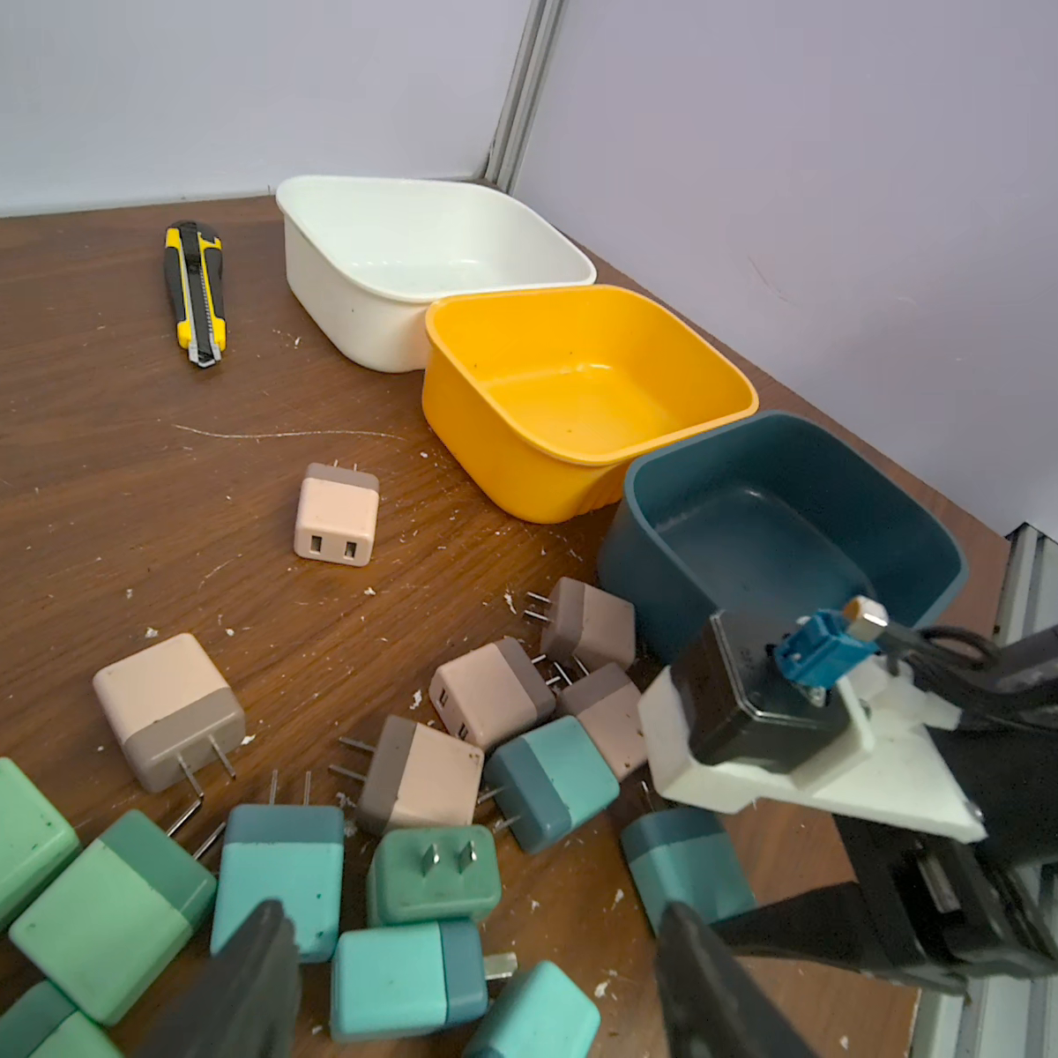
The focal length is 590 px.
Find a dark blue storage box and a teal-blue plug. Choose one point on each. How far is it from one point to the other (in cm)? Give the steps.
Dark blue storage box: at (761, 519), depth ≈ 45.8 cm
Teal-blue plug: at (549, 777), depth ≈ 25.3 cm
Difference in the image plane ≈ 22.7 cm
Depth difference = 45.8 - 25.3 = 20.5 cm
Total distance = √(difference in the image plane² + depth difference²) = √(22.7² + 20.5²) = 30.6 cm
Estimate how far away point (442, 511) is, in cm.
37.3
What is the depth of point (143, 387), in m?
0.367
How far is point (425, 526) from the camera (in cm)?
36.1
